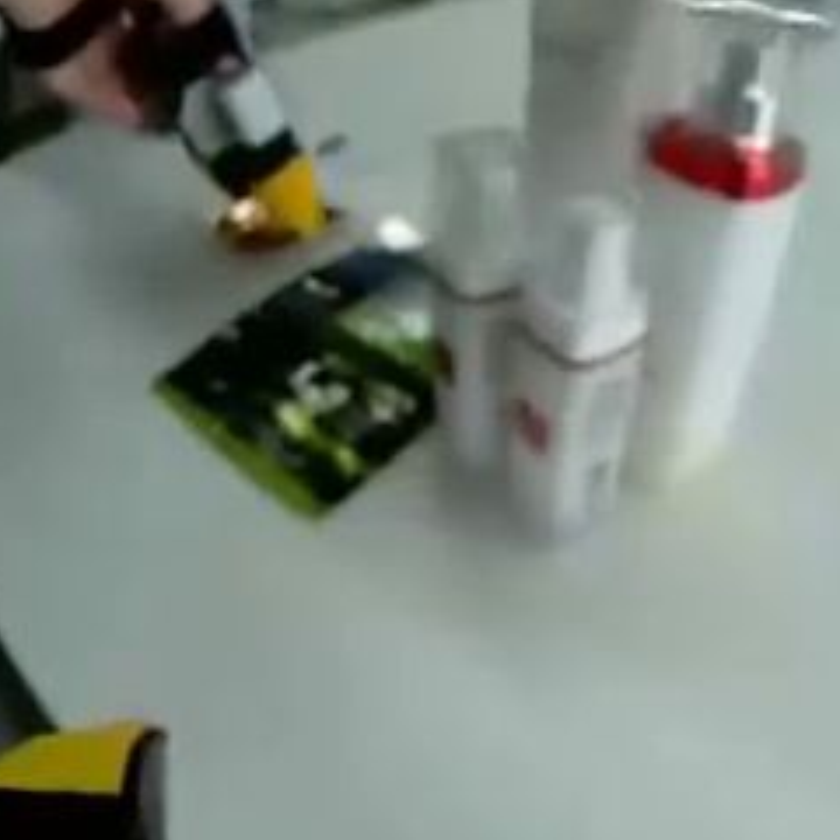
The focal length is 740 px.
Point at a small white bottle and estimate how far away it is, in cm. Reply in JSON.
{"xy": [575, 344], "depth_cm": 18.8}
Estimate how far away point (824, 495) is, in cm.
26.6
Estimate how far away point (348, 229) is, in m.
0.390
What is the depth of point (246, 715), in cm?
19.2
